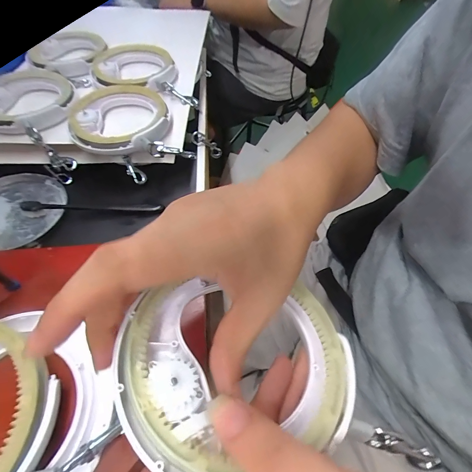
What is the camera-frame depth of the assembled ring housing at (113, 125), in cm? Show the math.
Edge pixels: (67, 120), (171, 120)
Physical size parallel to the image plane ≈ 14.1 cm
Apparent size = 171 − 67 = 104 px
Focal length ≈ 300 px
Depth = focal length × physical size ÷ apparent size = 300 × 14.1 ÷ 104 = 40.7 cm
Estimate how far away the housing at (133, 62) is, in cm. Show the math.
Edge pixels: (91, 65), (174, 64)
Physical size parallel to the image plane ≈ 13.5 cm
Apparent size = √((174 − 91)² + (65 − 64)²) = 83 px
Depth = focal length × physical size ÷ apparent size = 300 × 13.5 ÷ 83 = 48.8 cm
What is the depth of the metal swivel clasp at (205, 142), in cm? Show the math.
Edge pixels: (192, 134), (221, 155)
Physical size parallel to the image plane ≈ 5.9 cm
Apparent size = √((221 − 192)² + (155 − 134)²) = 36 px
Depth = focal length × physical size ÷ apparent size = 300 × 5.9 ÷ 36 = 49.2 cm
